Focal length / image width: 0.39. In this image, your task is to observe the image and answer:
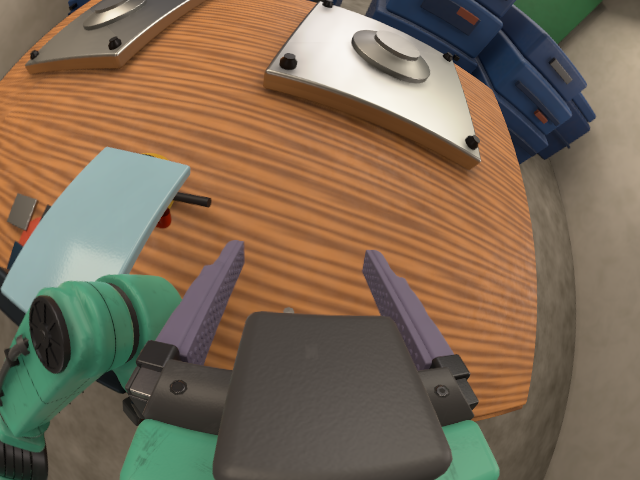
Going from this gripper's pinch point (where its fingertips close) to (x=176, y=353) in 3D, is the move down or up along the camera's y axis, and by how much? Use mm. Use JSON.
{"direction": "down", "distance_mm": 25}

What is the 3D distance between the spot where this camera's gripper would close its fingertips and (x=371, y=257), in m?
0.044

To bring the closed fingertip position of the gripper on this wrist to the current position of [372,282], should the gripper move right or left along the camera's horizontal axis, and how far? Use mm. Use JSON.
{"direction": "right", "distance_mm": 42}

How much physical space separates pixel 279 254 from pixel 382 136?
1.690 ft

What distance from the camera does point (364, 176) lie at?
69.2 cm

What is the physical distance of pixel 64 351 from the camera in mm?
65

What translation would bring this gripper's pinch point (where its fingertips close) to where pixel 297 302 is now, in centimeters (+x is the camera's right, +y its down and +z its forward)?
(-3.9, 12.7, 37.7)

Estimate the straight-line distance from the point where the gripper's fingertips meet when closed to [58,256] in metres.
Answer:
0.288

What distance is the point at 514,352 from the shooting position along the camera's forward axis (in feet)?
2.208

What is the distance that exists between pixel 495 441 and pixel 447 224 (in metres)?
2.239

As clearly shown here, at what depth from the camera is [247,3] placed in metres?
0.883

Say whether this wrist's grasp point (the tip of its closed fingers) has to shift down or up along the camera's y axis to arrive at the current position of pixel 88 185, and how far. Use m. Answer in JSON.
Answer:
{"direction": "up", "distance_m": 0.087}

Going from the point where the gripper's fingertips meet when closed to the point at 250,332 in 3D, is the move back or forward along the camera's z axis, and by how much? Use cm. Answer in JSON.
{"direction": "back", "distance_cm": 12.6}

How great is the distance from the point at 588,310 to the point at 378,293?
413.9 centimetres

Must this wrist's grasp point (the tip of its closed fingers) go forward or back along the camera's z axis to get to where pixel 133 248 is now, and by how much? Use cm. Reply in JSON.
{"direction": "forward", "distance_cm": 5.5}

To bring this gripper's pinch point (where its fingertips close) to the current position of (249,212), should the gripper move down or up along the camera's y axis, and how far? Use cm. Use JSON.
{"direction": "up", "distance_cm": 7.6}

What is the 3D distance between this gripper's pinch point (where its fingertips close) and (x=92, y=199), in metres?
0.301

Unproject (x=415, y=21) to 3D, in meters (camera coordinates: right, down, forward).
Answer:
(0.912, -2.086, 1.647)

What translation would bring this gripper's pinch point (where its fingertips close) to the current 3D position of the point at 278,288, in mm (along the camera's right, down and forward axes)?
(-81, 95, 375)

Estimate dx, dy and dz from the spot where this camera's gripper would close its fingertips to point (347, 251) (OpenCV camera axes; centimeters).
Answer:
(7.7, 1.7, 44.4)
